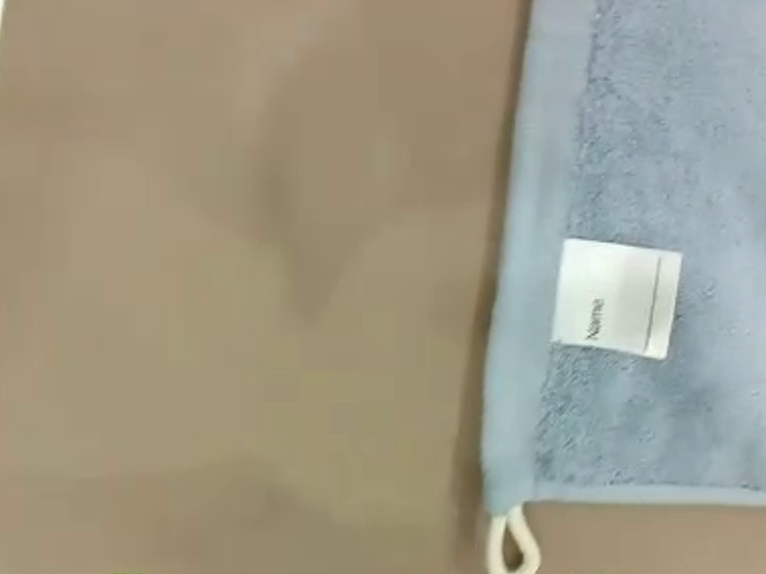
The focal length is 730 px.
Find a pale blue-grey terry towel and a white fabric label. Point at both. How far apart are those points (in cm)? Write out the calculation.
Pale blue-grey terry towel: pixel (762, 96), depth ≈ 19.1 cm
White fabric label: pixel (615, 298), depth ≈ 20.8 cm
Offset across the image ≈ 8.0 cm
Depth offset = 20.8 - 19.1 = 1.7 cm
Total distance = √(offset across the image² + depth offset²) = √(8.0² + 1.7²) = 8.2 cm
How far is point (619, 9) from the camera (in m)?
0.181
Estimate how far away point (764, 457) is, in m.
0.230
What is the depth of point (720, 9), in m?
0.182
